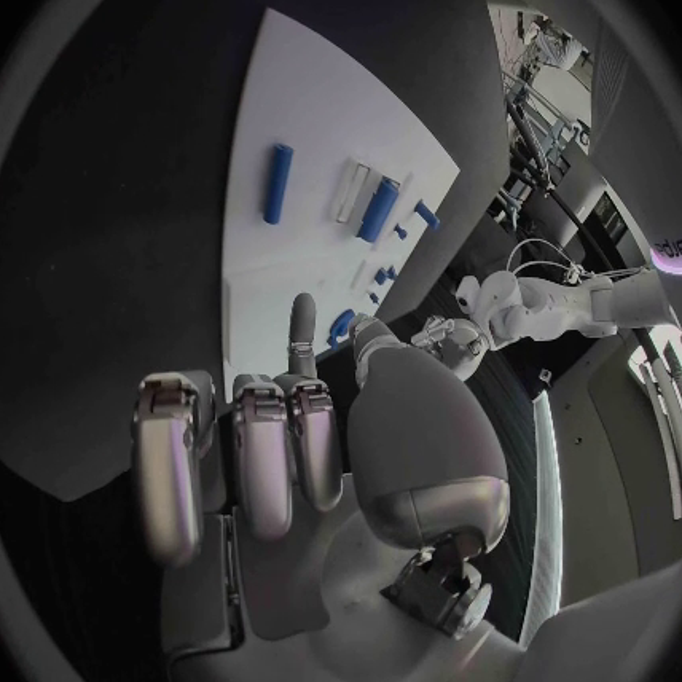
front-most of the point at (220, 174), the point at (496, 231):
The point at (220, 174)
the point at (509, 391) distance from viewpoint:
1.851 m
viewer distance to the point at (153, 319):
0.150 m
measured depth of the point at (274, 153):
0.136 m
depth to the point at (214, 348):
0.232 m
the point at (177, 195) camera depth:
0.109 m
